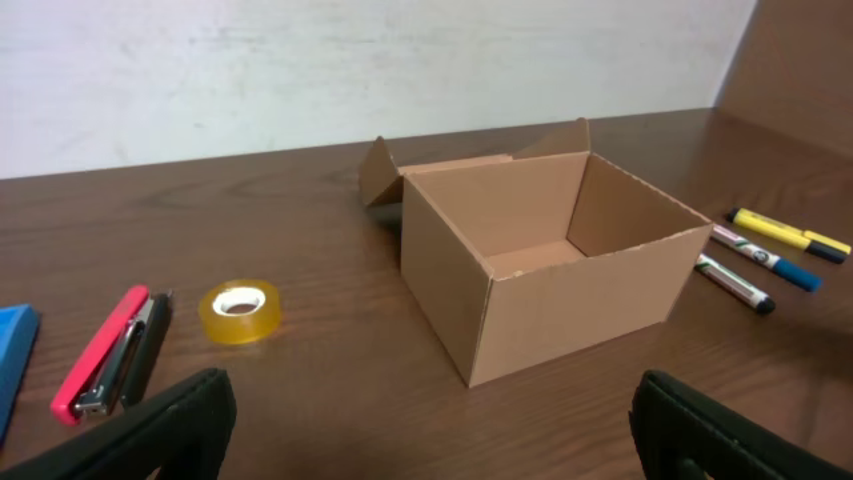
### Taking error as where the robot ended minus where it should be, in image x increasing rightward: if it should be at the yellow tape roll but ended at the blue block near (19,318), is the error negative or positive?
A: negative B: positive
A

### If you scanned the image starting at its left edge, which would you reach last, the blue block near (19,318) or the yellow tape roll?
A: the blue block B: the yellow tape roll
B

